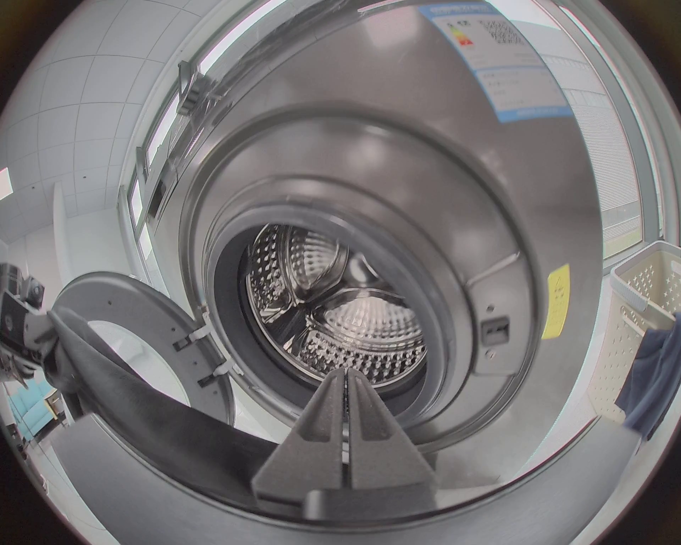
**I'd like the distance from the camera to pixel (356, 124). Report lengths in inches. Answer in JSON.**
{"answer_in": 3.9}

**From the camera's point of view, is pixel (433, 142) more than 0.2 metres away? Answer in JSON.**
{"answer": false}

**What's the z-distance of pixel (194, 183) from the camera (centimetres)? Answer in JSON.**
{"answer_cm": 17.5}

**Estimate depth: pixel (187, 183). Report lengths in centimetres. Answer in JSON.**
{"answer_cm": 17.8}

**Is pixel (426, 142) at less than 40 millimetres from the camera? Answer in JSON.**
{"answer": false}

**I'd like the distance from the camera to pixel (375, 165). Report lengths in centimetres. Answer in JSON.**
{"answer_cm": 10.9}

